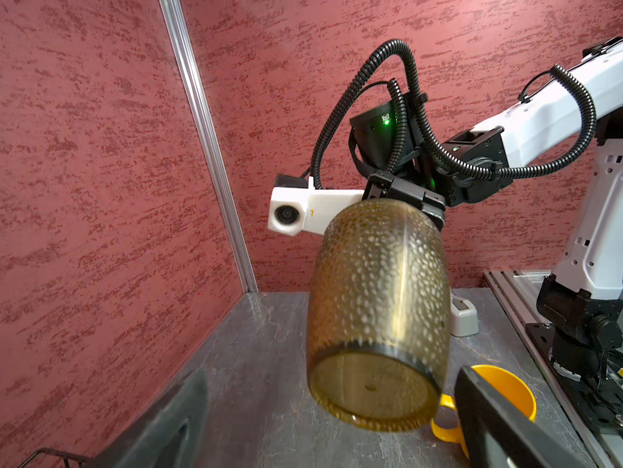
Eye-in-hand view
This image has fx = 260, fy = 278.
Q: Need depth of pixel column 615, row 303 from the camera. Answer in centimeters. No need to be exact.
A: about 32 centimeters
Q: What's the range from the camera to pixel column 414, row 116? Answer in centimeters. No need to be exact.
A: about 24 centimeters
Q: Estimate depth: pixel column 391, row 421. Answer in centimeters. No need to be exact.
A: about 9 centimeters
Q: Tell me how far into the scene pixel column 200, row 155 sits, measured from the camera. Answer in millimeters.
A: about 767 millimeters
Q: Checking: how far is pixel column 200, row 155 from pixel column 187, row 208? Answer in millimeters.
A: about 159 millimeters
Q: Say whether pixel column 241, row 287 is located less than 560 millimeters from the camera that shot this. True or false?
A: false
